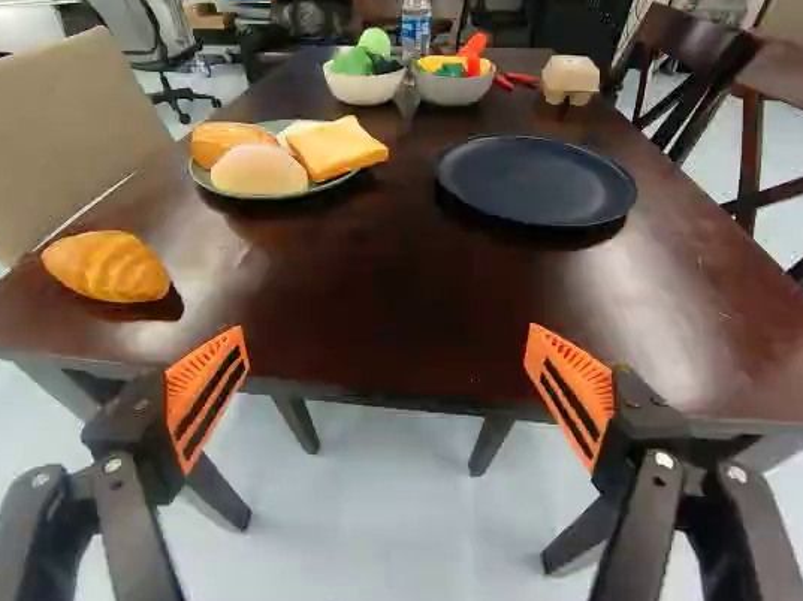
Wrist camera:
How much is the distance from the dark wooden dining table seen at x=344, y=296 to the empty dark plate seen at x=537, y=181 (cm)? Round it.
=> 32 cm
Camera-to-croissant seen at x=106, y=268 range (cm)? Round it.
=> 31 cm
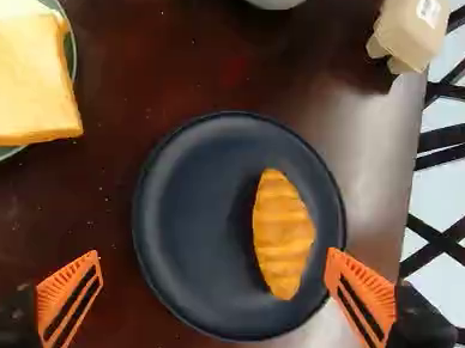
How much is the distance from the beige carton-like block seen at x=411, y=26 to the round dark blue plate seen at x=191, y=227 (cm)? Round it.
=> 42 cm
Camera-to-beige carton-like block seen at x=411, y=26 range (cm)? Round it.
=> 40 cm
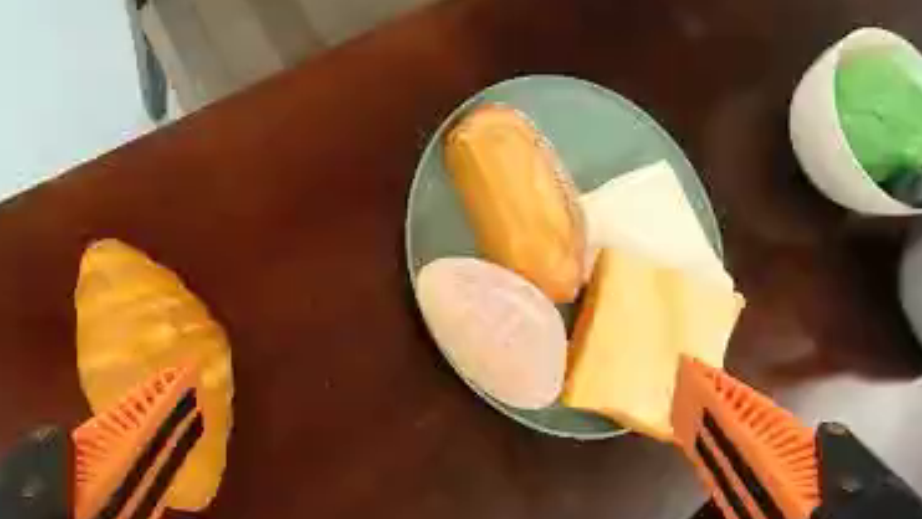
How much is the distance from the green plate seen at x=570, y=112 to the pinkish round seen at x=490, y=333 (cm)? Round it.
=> 20 cm
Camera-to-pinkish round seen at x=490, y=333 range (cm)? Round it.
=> 34 cm
